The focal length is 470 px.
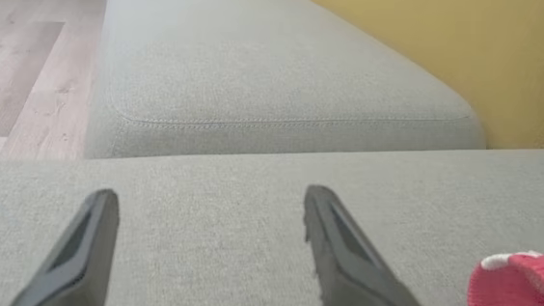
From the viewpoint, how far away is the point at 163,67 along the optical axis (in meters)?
0.675

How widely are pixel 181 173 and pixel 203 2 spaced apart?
73.2 centimetres

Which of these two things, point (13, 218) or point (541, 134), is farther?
point (541, 134)

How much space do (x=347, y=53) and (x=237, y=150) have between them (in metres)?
0.311

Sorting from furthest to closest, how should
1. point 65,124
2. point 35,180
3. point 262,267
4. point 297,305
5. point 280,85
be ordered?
1. point 65,124
2. point 280,85
3. point 35,180
4. point 262,267
5. point 297,305

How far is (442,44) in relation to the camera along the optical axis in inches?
34.52

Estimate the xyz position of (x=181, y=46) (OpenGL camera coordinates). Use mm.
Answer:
(-145, 171, -748)

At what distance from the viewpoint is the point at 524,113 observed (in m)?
0.718

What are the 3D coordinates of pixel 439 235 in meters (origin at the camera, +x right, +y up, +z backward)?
(0.116, -0.058, -0.346)

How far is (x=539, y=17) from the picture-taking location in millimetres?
685

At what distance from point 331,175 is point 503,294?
0.620 ft

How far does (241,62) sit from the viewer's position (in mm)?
700

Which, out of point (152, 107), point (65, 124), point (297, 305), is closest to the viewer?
point (297, 305)

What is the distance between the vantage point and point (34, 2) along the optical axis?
251.3cm

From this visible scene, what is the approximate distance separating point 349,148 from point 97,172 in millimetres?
355

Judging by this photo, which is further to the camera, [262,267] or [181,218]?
[181,218]

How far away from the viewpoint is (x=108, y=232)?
0.091 meters

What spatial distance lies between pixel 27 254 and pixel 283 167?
0.232 meters

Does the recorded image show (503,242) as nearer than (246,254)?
No

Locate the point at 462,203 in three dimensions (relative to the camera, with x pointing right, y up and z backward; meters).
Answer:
(0.149, -0.040, -0.392)

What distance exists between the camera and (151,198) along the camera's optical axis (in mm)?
355

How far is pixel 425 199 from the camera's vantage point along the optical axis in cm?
39.2

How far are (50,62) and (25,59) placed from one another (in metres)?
0.106
